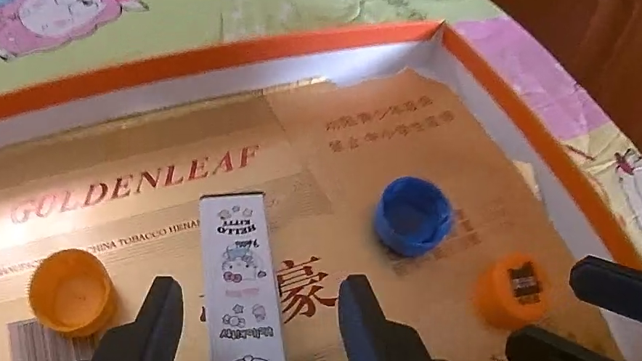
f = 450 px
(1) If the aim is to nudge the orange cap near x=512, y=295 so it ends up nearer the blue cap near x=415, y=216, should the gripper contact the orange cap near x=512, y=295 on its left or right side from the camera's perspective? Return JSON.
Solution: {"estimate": "right"}
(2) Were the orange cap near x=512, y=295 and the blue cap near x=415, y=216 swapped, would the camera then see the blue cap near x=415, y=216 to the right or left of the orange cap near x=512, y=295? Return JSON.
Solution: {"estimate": "right"}
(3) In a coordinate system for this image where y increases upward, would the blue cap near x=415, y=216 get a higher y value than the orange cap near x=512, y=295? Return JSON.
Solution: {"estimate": "yes"}
